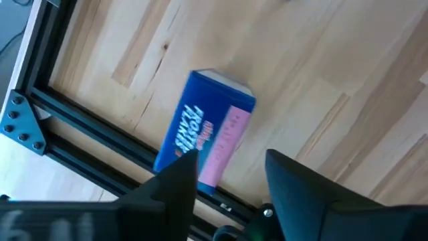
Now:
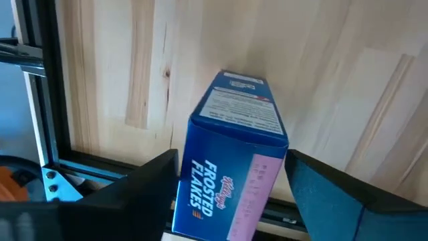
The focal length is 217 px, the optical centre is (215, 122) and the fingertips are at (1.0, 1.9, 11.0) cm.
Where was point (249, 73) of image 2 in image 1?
[232, 78]
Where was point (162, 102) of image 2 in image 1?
[152, 69]
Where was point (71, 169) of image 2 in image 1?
[41, 101]
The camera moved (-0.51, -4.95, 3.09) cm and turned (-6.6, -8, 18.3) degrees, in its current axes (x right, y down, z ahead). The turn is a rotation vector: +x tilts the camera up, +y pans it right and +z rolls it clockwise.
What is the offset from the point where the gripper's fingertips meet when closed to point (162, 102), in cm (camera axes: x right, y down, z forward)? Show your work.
In image 1: (152, 69)
Lens distortion: small
Corrected for the turn = (152, 69) rotated by (6.6, 8, -18.3) degrees = (165, 62)
Shift in y = 62 - 102 = -40 px
Pixels from centre = 62 - 122 = -60 px
Depth = (focal length * move down - pixels from centre * move ahead) / shift = (217 * (-4.95) - (-60) * 3.09) / (-40) = (-1074.15 - (-185.4)) / (-40) = -888.75 / (-40) = 22.2 cm
Right of the camera = (x - centre x) * depth / focal length = (162 - 215) * 22.2 / 217 = -5.4 cm
Down from the camera = (y - centre y) * depth / focal length = (102 - 122) * 22.2 / 217 = -2.0 cm
From the fingertips = (right, down, depth) - fingertips = (-5.4, -2.0, 22.2) - (1.0, 1.9, 11.0) = (-6.4, -3.9, 11.2) cm
Between the fingers? no
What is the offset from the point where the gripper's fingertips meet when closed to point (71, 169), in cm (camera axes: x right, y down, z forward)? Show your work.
In image 1: (41, 101)
Lens distortion: small
Corrected for the turn = (41, 101) rotated by (6.6, 8, -18.3) degrees = (83, 126)
Shift in y = 126 - 169 = -43 px
Pixels from centre = 126 - 122 = 4 px
Depth = (focal length * move down - pixels from centre * move ahead) / shift = (217 * (-4.95) - 4 * 3.09) / (-43) = (-1074.15 - 12.36) / (-43) = -1086.51 / (-43) = 25.3 cm
Right of the camera ~ -17.0 cm
Down from the camera ~ 5.4 cm
From the fingertips = (right, down, depth) - fingertips = (-17.0, 5.4, 25.3) - (1.0, 1.9, 11.0) = (-18.0, 3.5, 14.3) cm
Between the fingers? no
